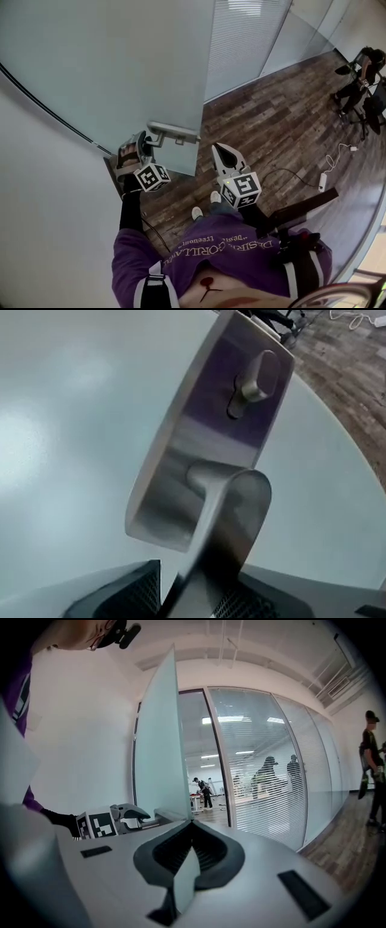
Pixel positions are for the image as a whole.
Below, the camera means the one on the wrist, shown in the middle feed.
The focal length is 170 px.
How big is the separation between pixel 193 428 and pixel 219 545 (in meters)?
0.069

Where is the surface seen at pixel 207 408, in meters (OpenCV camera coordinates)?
(0.010, -0.036, 0.108)

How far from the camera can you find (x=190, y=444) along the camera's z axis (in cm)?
10.6

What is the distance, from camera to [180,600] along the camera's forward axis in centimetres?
6.3

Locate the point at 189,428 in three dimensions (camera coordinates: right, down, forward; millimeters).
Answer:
(-2, -22, 106)

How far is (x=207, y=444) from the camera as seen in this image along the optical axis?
0.109 m

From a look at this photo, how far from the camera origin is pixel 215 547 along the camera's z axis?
65 mm

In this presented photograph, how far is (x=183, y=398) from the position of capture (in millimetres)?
105

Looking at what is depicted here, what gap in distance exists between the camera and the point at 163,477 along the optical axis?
0.337 feet

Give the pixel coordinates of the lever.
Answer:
[213,530]

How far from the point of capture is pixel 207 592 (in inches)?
2.63

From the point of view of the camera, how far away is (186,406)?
105 millimetres
